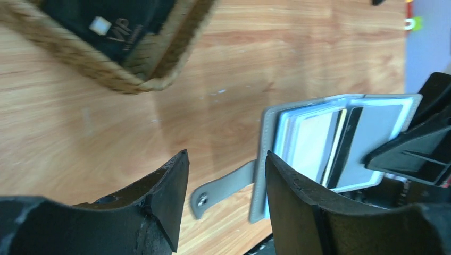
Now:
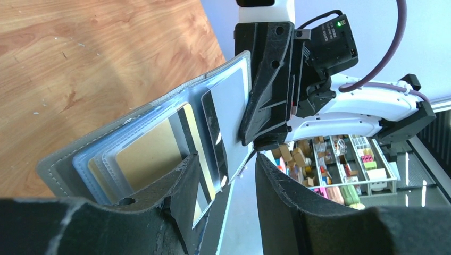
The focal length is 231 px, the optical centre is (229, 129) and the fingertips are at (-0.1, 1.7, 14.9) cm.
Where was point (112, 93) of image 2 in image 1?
[294, 94]
